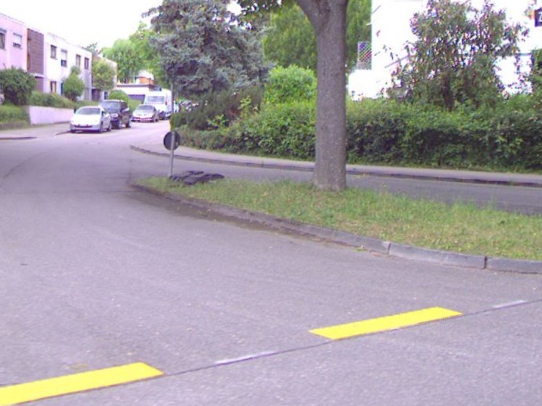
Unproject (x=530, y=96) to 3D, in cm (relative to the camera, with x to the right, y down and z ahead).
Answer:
(633, -265, 2107)

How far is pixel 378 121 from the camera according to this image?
863 inches

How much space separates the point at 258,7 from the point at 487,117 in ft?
23.3

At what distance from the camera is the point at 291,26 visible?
5593 cm

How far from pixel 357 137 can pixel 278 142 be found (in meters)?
2.29

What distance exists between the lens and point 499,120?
20909mm

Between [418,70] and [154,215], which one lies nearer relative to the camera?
[154,215]

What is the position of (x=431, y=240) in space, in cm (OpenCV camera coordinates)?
(168, 37, 912)

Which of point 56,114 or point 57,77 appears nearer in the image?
point 56,114

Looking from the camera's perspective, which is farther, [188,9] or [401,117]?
[188,9]

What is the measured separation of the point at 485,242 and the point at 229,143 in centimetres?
1638

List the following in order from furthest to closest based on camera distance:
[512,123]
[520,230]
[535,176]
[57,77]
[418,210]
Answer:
[57,77] → [512,123] → [535,176] → [418,210] → [520,230]

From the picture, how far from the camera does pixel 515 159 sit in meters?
20.9

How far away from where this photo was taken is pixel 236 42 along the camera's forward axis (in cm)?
3034

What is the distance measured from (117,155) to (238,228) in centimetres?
1257

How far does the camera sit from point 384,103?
22.3m

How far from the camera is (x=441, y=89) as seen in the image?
2321 centimetres

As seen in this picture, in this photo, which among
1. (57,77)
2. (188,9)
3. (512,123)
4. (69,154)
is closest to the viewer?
(512,123)

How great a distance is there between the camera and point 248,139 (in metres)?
24.4

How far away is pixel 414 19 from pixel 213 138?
23.0 ft

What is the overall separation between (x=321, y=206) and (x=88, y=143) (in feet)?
58.9

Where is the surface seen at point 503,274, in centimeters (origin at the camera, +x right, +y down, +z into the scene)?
(213, 63, 809)

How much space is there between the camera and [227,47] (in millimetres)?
29258
